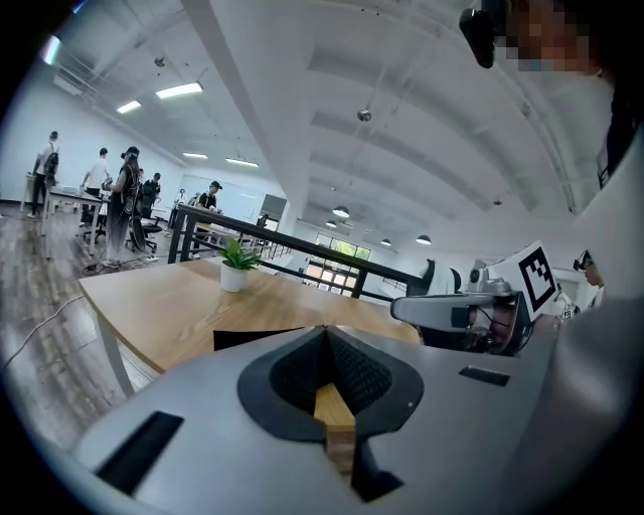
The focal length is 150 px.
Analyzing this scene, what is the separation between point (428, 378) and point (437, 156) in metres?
4.260

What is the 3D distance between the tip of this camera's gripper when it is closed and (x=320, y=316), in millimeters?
495

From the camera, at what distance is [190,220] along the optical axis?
3.198 ft

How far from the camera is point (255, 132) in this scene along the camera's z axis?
1585mm

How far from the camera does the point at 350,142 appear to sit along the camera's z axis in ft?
10.263

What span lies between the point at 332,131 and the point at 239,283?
3821mm

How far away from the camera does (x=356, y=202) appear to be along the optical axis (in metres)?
5.526

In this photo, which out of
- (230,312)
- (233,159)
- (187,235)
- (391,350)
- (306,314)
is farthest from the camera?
(233,159)

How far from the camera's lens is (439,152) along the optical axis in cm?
247.4

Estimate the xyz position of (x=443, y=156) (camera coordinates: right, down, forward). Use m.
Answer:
(2.711, -2.176, 2.523)

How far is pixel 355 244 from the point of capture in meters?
6.844

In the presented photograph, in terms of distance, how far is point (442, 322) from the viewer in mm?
111

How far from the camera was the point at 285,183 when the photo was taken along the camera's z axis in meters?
3.603

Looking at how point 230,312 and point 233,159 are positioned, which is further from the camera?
point 233,159

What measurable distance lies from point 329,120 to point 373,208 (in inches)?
142.66

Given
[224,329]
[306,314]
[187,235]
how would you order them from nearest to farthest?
[224,329] < [306,314] < [187,235]

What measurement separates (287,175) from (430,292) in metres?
3.677

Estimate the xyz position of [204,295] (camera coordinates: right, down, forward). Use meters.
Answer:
(-0.379, 0.136, 0.411)

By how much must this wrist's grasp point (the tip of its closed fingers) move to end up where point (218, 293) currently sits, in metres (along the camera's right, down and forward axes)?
(-0.365, 0.085, 0.349)

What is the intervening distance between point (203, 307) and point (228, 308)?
0.242 feet

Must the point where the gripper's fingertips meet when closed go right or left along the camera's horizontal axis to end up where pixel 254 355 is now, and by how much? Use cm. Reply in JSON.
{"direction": "left", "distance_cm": 4.2}

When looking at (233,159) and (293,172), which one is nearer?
(293,172)

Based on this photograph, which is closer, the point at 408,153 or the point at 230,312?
the point at 230,312

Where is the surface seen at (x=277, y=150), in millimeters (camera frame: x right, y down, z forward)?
(-767, -1760, 2251)

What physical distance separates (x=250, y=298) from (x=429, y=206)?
19.151ft

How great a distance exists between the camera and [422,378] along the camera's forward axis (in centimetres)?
4.1

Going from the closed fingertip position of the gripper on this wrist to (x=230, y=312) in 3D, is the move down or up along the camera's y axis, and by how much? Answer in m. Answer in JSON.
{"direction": "down", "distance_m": 0.119}
